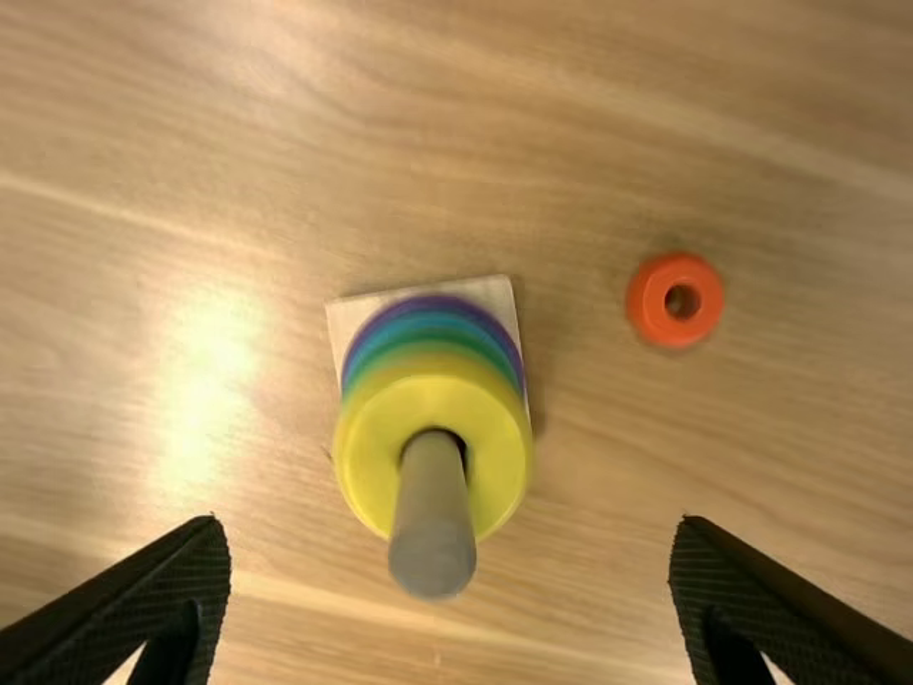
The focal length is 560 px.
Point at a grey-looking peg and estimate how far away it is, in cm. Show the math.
Location: (431, 521)
Endpoints: (395, 514), (470, 514)
Apparent size = 470 − 395 = 75 px
Actual size ≈ 1.3 cm
Depth = focal length × actual size ÷ apparent size = 560 × 1.3 ÷ 75 = 9.7 cm
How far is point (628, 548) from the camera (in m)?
0.285
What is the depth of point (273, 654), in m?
0.285
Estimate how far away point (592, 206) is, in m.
0.263
